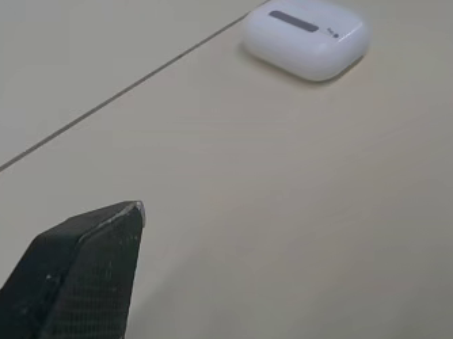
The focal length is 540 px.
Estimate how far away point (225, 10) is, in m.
0.271
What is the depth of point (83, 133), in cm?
20.7
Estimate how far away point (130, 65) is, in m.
0.238
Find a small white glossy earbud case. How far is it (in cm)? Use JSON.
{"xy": [300, 31], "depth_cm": 22.3}
